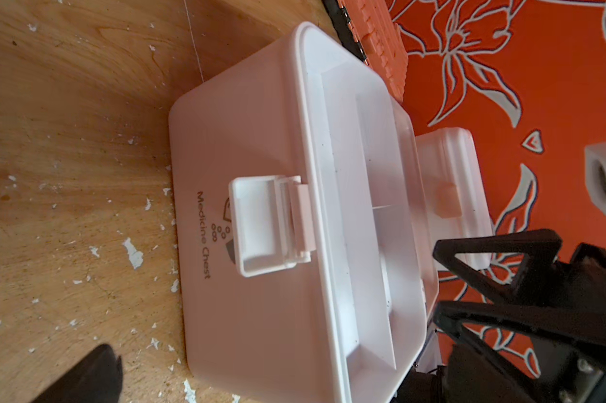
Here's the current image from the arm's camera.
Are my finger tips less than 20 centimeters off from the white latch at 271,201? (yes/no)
Yes.
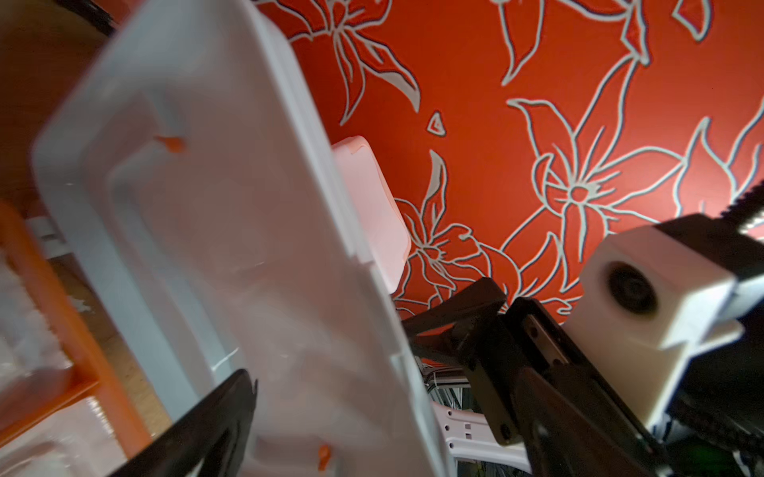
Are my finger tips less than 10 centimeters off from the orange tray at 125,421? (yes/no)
No.
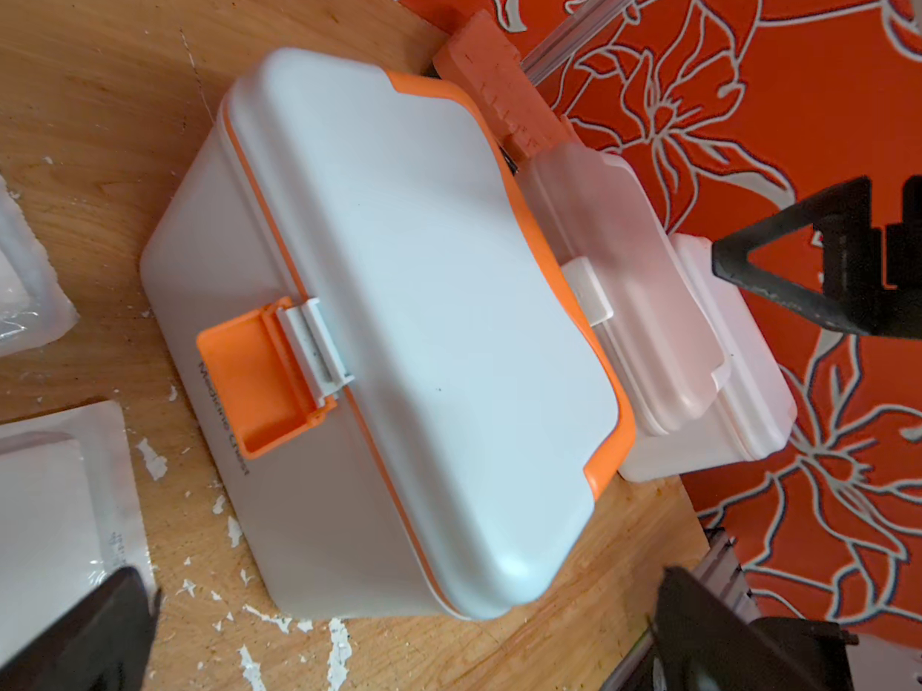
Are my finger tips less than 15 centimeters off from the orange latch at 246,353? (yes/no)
Yes.
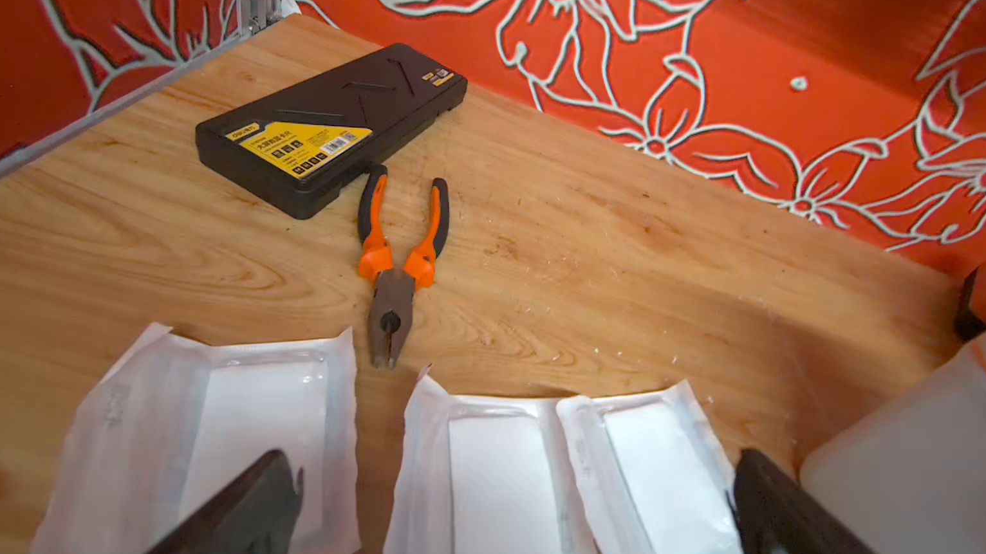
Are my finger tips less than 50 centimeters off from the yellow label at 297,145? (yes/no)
Yes.
